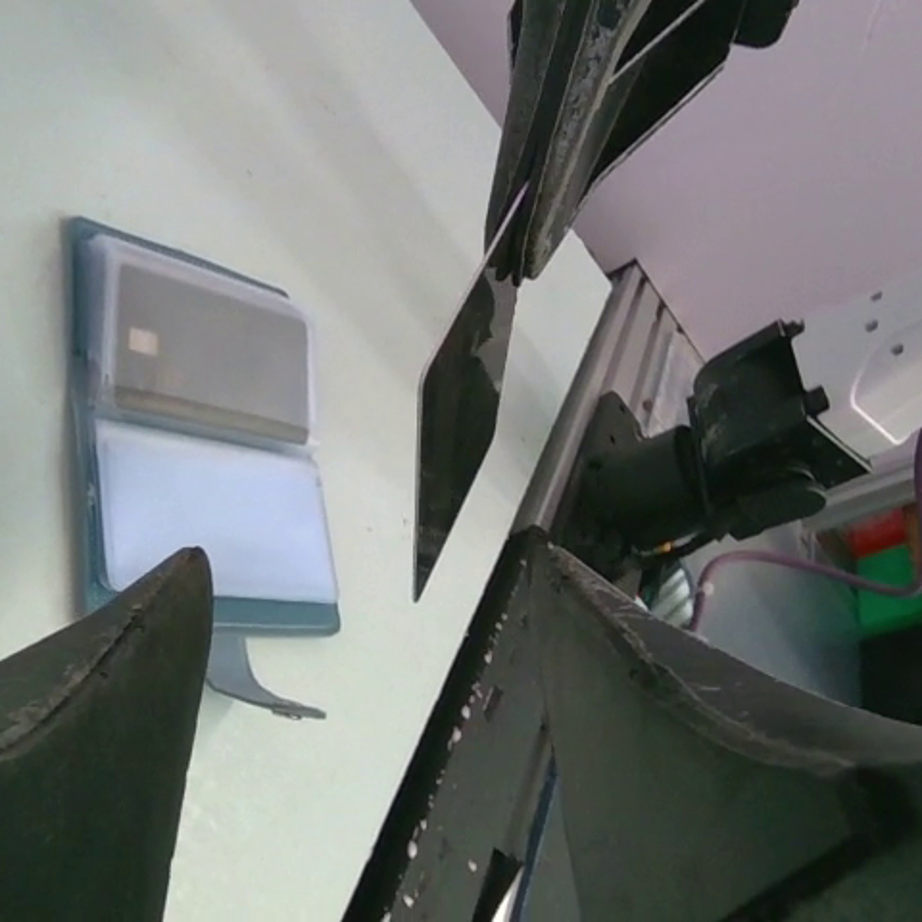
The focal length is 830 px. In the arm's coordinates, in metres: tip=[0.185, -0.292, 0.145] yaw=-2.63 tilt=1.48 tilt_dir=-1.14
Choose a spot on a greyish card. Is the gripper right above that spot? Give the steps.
Greyish card: at (210, 352)
Going straight down, the gripper lands at: (44, 720)
Gap right in the image ≈ 0.026 m
Gap up in the image ≈ 0.138 m
Image right, in the arm's axes = (cos(yaw), sin(yaw)) = (cos(-2.63), sin(-2.63)) = (-0.872, -0.490)
Image up, in the arm's axes = (-sin(yaw), cos(yaw)) = (0.490, -0.872)
Move = gap right * image right + gap up * image up = 0.026 * (-0.872, -0.490) + 0.138 * (0.490, -0.872) = (0.045, -0.133) m
Goal = tip + move = (0.185, -0.292) + (0.045, -0.133) = (0.230, -0.425) m
Distance to move = sqrt(0.045^2 + (-0.133)^2) = 0.140 m
Lined up (within 0.02 m)? 0.140 >= 0.02, so no
